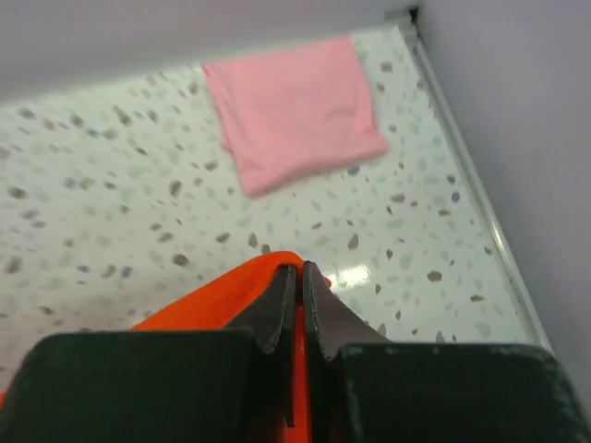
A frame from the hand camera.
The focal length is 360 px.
- Next: the spot at column 534, row 157 or the spot at column 408, row 47, which is closer to the camera?
[a] the spot at column 408, row 47
[b] the spot at column 534, row 157
- b
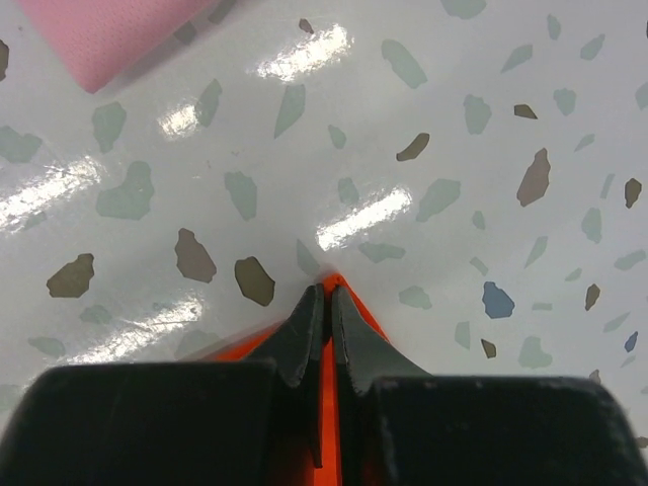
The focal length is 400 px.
- Next: the spot at column 210, row 190 or the spot at column 462, row 367, which is closer to the camera?
[a] the spot at column 462, row 367
[b] the spot at column 210, row 190
- b
